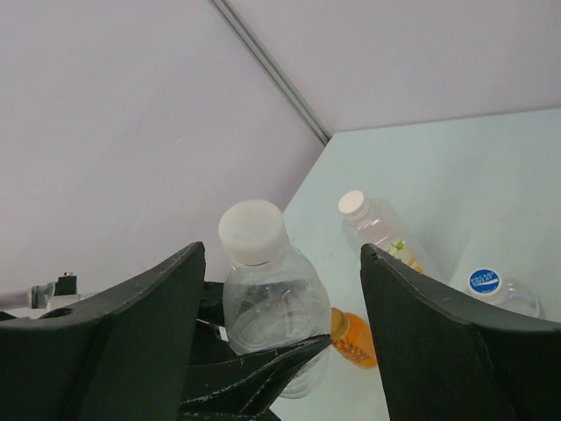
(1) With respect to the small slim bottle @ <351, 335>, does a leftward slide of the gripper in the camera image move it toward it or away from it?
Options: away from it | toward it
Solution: away from it
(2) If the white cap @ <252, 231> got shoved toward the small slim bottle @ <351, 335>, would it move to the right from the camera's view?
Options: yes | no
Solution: yes
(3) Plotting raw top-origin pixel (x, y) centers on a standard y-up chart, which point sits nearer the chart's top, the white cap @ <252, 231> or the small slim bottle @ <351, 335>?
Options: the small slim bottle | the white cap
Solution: the small slim bottle
